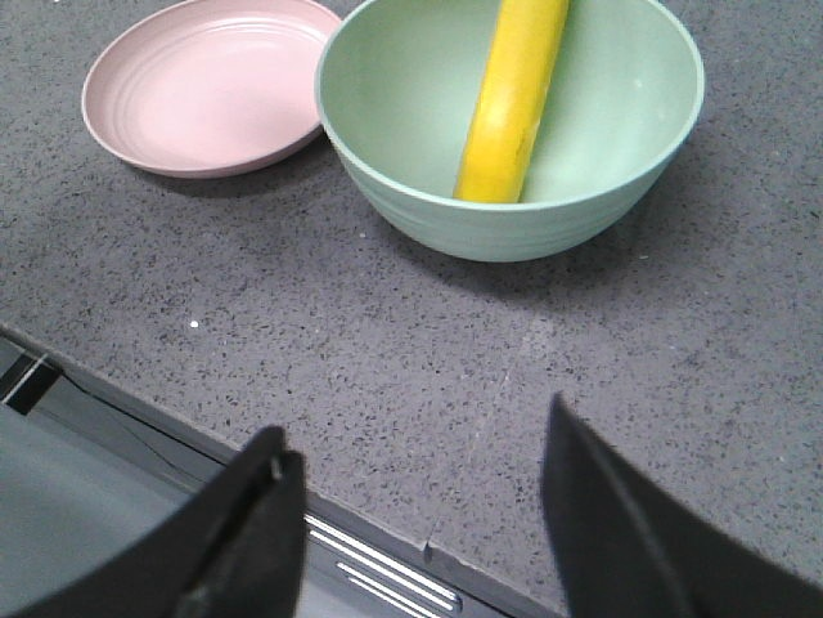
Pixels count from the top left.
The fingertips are 19.4cm off the work surface.
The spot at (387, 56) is 6.6cm above the work surface.
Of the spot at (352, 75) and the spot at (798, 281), the spot at (798, 281) is lower.
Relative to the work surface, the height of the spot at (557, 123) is 2.3cm.
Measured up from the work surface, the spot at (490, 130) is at 5.6cm.
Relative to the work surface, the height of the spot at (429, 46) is 5.8cm.
